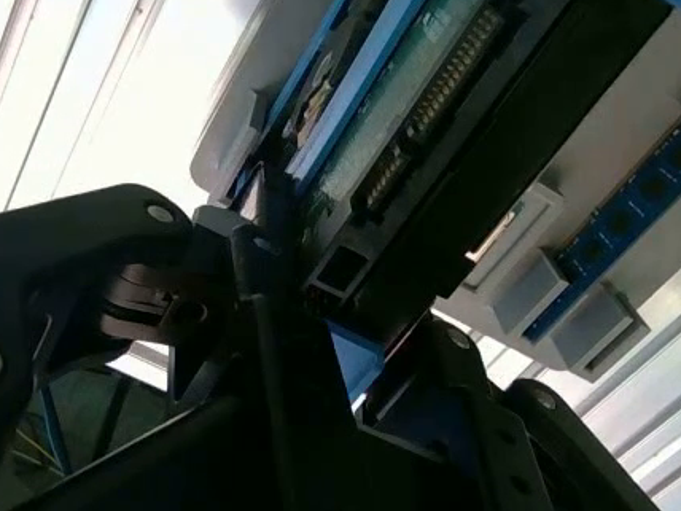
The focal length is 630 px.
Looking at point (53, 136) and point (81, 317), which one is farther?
point (53, 136)

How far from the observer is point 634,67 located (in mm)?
244

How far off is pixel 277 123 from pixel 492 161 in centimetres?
12.1

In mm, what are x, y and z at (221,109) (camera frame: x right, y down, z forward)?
(-46, -57, 242)

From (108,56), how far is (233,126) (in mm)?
57

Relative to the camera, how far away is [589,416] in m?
0.346

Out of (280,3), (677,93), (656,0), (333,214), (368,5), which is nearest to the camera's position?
(656,0)

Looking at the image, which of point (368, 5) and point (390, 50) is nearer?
point (390, 50)

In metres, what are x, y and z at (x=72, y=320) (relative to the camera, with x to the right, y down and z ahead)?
(-0.043, 0.010, 0.097)

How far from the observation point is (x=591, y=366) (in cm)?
29.0

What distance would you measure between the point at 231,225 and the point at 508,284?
189 millimetres

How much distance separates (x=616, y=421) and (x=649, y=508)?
0.859 ft

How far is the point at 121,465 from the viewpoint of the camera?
6.9 cm

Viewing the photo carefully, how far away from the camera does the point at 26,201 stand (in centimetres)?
26.8

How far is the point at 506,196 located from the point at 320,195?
0.041 meters

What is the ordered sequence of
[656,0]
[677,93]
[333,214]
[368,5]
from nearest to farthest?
[656,0]
[333,214]
[368,5]
[677,93]

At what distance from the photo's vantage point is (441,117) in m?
0.099

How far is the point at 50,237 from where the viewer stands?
0.090 metres

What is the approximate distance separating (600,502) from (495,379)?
228 millimetres

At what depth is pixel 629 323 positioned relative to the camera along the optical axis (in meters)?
0.275

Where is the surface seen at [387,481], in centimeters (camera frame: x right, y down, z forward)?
(0.6, 3.1, 8.8)

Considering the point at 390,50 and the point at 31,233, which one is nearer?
the point at 31,233

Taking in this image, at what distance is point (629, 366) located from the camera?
1.084 ft
